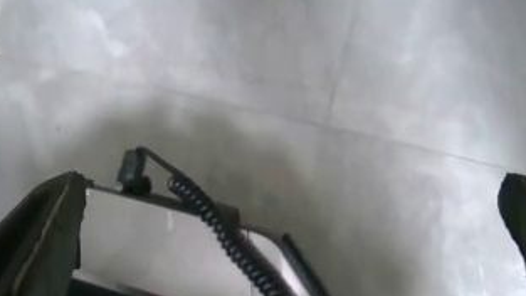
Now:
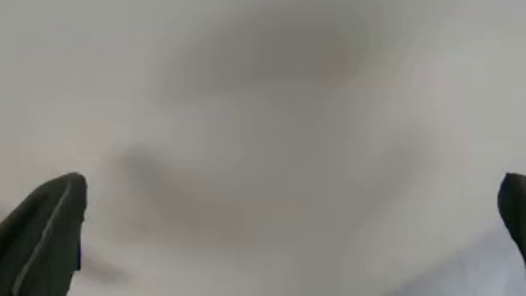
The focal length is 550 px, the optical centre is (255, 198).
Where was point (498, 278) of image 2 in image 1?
out of view
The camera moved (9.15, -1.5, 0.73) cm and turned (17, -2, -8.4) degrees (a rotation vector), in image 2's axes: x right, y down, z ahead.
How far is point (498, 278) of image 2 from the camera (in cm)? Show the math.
In image 1: out of view, so can't triangulate
Estimated depth ~ 67.6 cm
